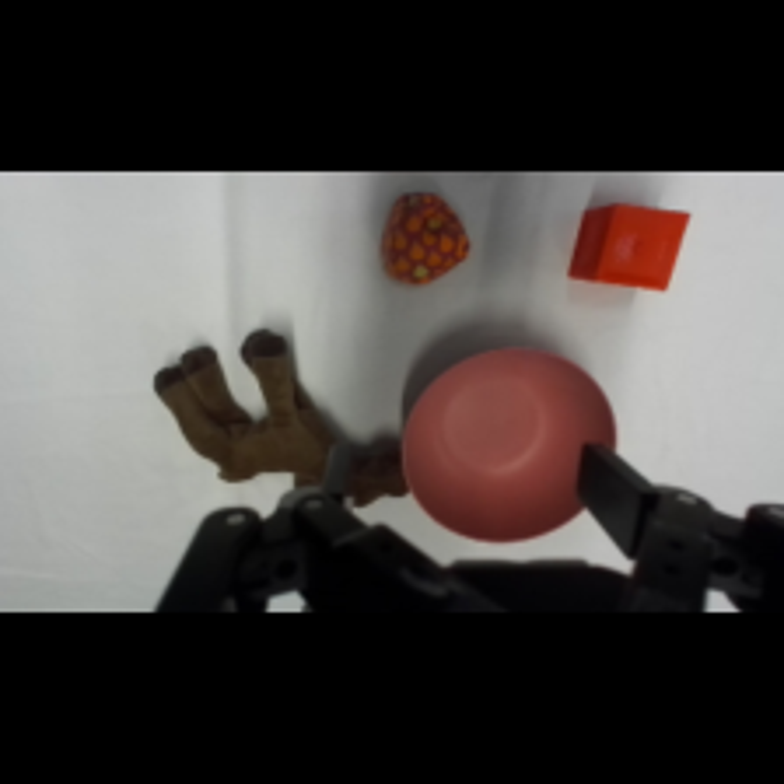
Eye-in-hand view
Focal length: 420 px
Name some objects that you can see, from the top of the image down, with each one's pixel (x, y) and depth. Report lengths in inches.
red patterned toy strawberry: [425, 239], 12.2 in
red block: [631, 246], 12.5 in
brown stuffed animal: [292, 439], 14.3 in

